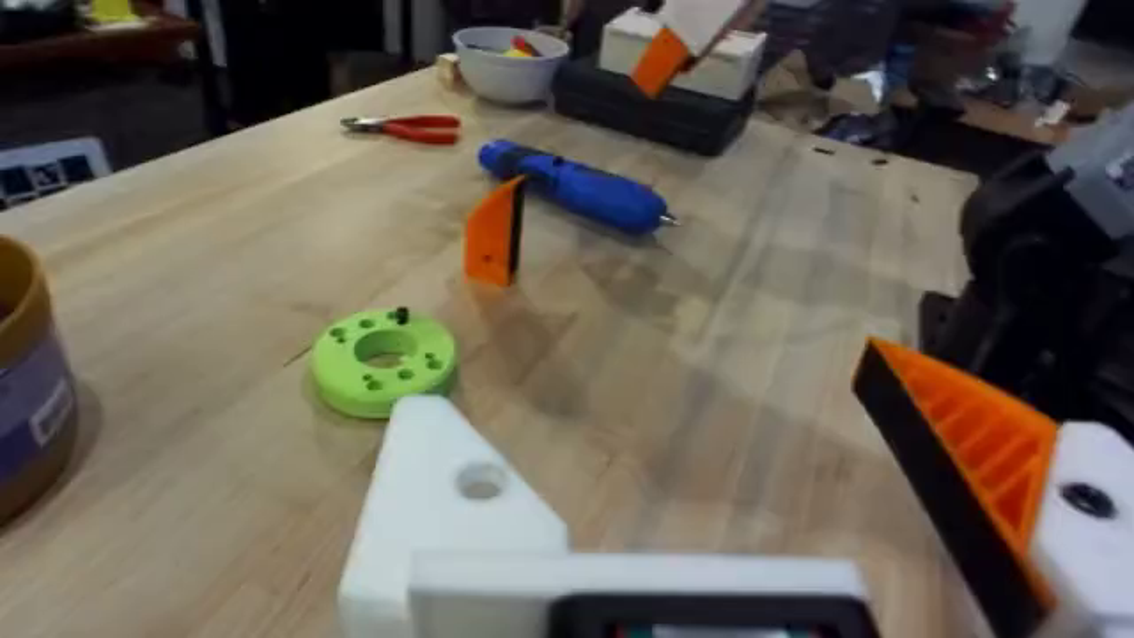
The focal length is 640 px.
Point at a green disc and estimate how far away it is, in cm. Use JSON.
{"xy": [383, 355], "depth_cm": 42.2}
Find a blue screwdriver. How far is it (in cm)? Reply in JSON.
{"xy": [599, 195], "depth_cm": 58.9}
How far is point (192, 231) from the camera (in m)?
0.524
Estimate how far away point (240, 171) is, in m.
0.618
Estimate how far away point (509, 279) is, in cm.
50.9
